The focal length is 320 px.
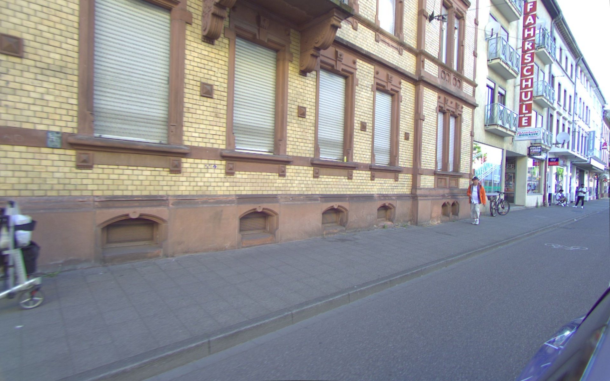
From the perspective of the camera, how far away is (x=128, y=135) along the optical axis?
4850 millimetres

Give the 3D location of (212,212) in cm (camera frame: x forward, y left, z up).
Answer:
(550, 154, -43)

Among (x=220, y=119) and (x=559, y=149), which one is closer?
(x=220, y=119)

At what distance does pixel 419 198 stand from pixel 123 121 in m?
8.40

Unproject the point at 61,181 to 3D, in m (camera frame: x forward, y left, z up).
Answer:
(4.17, 3.17, 0.06)

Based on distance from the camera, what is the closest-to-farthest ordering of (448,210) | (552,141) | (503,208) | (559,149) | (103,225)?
1. (103,225)
2. (448,210)
3. (503,208)
4. (552,141)
5. (559,149)

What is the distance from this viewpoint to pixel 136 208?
15.4ft

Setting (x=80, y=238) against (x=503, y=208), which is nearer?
(x=80, y=238)

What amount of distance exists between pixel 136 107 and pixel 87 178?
49.9 inches

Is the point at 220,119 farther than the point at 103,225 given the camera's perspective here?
Yes

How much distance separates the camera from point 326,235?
7324mm

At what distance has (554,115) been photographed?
937 inches

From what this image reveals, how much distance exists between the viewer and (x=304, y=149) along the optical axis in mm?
7050

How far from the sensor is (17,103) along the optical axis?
387 centimetres

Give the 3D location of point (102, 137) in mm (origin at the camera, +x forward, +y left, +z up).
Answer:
(4444, 2790, 669)

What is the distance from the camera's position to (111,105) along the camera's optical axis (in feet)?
15.4

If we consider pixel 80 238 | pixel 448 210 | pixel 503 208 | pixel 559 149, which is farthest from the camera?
pixel 559 149

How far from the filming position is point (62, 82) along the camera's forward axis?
4.15 m

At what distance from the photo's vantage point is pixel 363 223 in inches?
329

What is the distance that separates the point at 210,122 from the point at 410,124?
6.83 m

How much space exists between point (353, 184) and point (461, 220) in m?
5.78

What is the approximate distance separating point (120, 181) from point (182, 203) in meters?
0.96

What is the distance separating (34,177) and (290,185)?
13.8 ft
